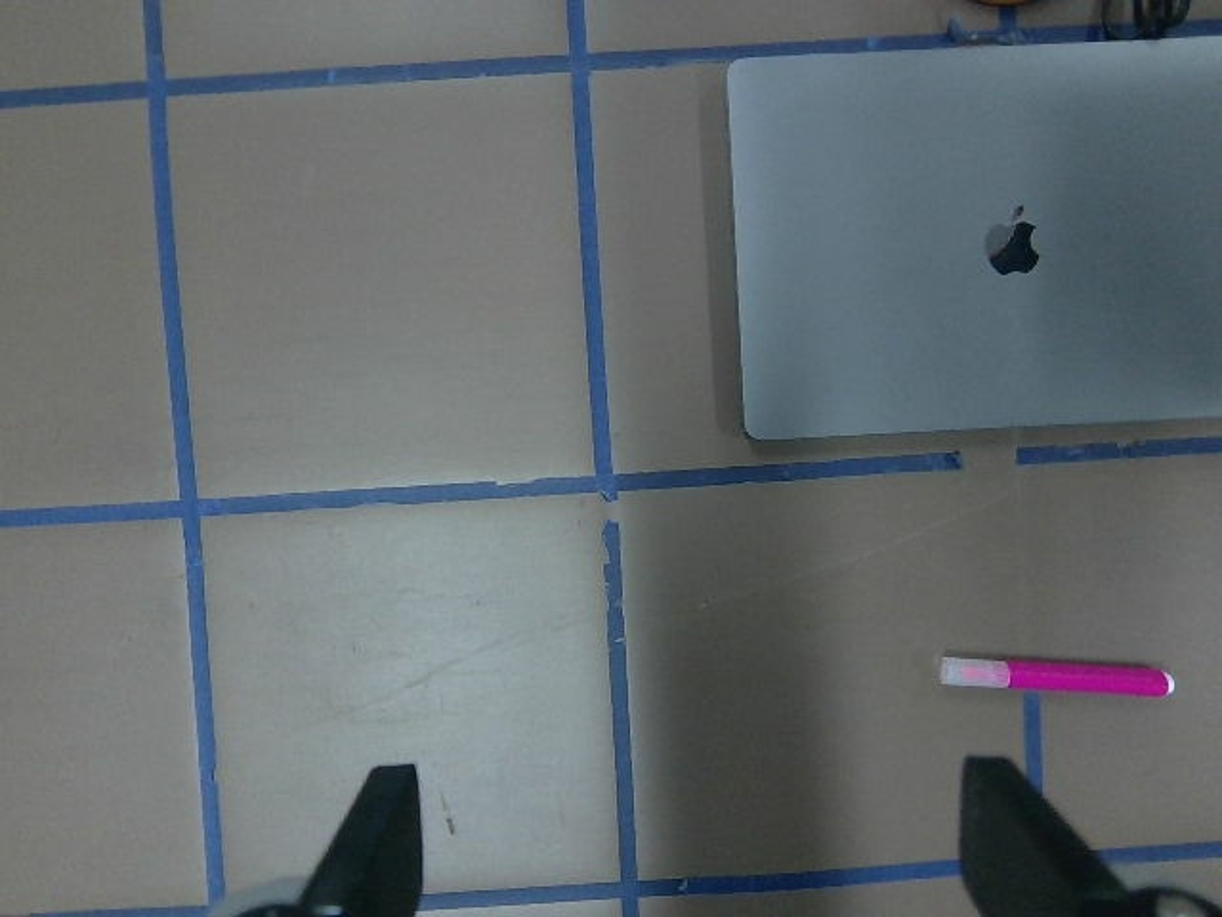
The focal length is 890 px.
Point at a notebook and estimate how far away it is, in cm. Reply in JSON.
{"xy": [978, 230], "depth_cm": 49.8}
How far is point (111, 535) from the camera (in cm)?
50.9
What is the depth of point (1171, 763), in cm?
52.0
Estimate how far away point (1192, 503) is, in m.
0.514
